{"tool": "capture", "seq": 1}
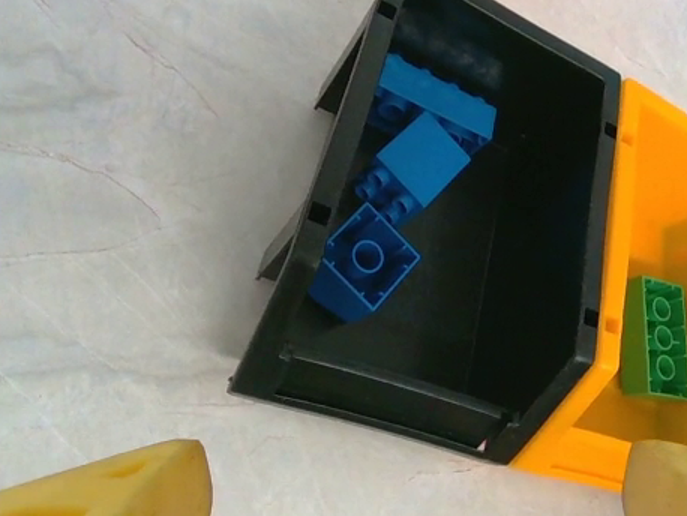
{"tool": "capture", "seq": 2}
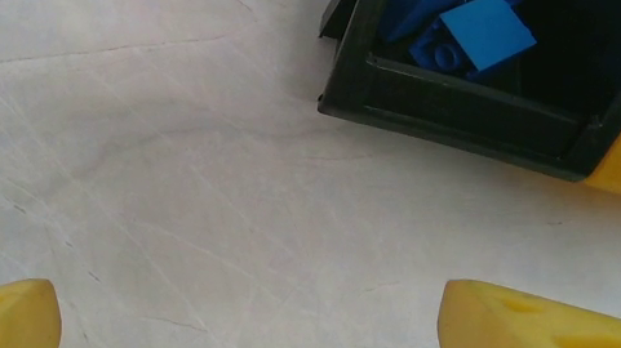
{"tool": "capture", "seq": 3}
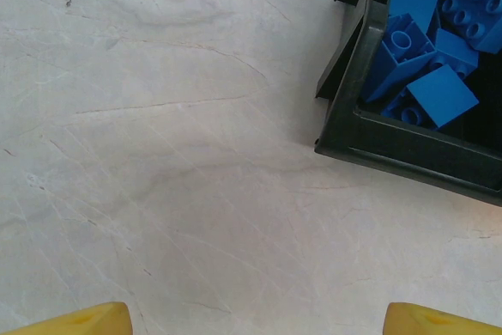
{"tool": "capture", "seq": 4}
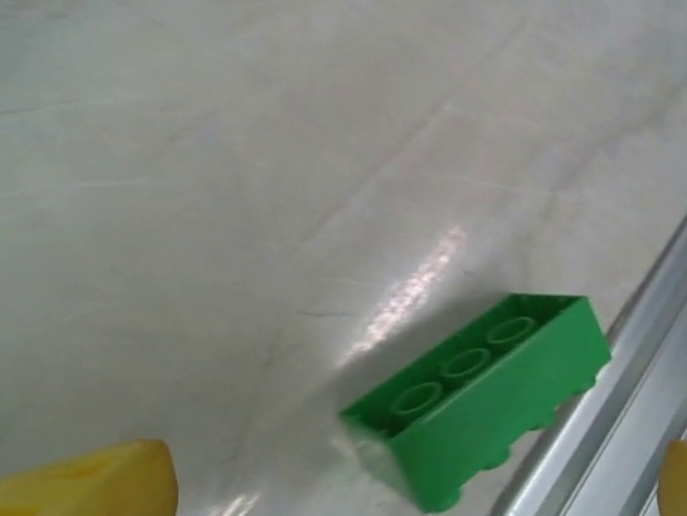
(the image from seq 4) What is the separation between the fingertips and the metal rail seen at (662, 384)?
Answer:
5.4 in.
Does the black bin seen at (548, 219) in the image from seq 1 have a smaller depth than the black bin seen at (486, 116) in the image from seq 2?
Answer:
No.
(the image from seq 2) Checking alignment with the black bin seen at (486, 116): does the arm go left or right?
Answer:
Right.
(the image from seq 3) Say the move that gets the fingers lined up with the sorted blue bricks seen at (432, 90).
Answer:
4.2 in right; 1.6 in up.
